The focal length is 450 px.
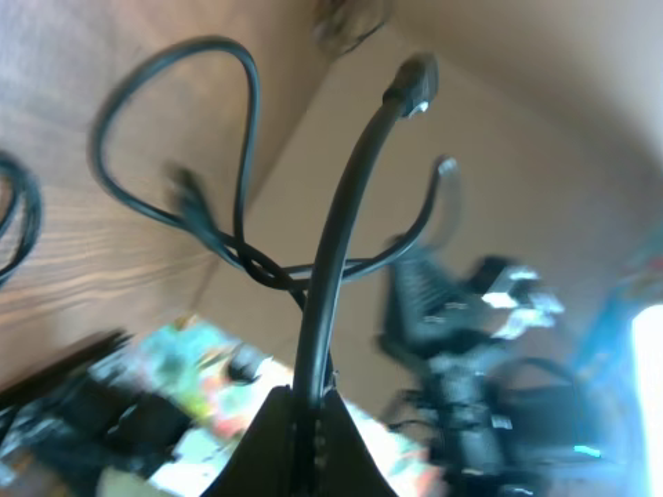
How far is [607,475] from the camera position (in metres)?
0.341

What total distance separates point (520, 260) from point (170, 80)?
820mm

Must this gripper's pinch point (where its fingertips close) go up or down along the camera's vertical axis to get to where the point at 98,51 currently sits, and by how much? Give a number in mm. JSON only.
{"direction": "up", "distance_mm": 166}

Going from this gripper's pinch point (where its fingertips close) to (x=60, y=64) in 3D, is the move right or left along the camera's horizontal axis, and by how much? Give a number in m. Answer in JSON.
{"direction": "left", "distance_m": 0.161}

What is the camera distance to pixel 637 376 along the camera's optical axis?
6.521 ft

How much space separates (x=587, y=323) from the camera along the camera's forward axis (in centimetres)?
98.9

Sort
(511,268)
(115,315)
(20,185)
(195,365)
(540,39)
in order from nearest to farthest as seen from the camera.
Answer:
(20,185) → (511,268) → (115,315) → (540,39) → (195,365)

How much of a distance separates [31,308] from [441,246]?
2.589 ft

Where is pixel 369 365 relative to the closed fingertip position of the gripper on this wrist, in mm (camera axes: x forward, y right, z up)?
(907, 89, -225)

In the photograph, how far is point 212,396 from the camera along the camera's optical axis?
2400 millimetres

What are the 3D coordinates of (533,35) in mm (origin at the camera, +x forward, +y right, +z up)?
(748, 331, 350)

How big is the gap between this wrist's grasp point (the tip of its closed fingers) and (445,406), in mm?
286

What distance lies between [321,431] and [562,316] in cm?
105.3

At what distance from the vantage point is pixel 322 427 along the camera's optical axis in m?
0.072

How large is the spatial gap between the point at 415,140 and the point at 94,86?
30.22 inches

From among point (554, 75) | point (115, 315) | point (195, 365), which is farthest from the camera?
point (195, 365)

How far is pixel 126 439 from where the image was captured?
46.9cm

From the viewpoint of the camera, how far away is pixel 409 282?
0.338 metres

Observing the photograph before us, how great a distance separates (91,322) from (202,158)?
247 millimetres

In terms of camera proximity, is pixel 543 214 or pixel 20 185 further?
pixel 543 214

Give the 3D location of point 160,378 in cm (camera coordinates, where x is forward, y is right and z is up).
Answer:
(243.3, -94.9, -72.5)

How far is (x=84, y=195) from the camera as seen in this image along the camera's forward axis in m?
0.370

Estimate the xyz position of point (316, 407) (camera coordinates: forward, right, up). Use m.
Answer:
(0.082, -0.003, -0.029)

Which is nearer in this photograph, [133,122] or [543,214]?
[133,122]

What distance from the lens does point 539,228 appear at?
38.18 inches

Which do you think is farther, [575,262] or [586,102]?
[575,262]

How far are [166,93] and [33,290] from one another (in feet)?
0.694
